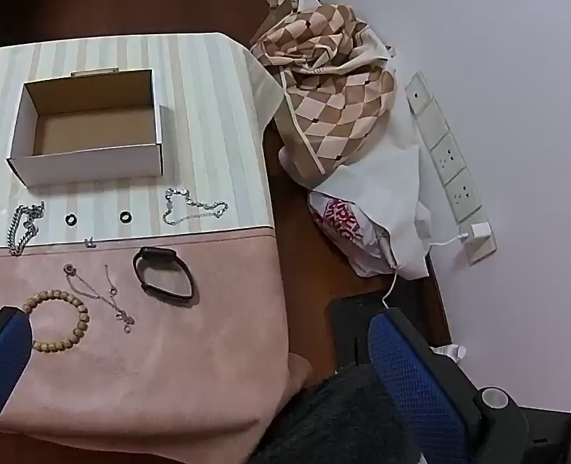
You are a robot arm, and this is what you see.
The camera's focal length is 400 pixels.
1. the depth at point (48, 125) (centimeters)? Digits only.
46.8
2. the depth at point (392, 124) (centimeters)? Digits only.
92.6
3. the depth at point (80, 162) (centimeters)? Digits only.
41.4
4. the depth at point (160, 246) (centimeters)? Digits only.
45.1
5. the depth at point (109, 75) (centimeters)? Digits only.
44.7
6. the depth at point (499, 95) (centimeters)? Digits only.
66.2
